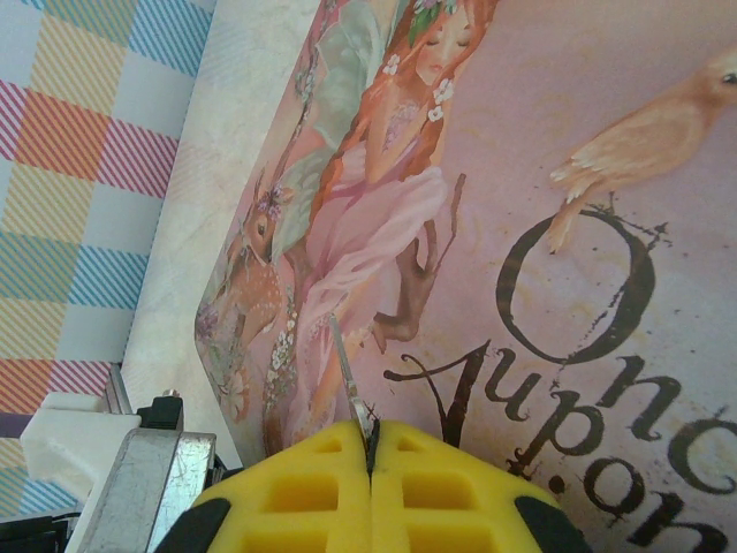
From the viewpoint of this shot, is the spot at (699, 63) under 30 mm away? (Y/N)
N.
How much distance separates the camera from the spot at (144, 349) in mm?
560 mm.
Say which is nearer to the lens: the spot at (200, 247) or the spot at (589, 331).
The spot at (589, 331).
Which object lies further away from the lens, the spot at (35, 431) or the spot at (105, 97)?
The spot at (105, 97).
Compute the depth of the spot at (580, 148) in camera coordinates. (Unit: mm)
78 mm.
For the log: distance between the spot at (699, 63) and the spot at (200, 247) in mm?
448 mm.
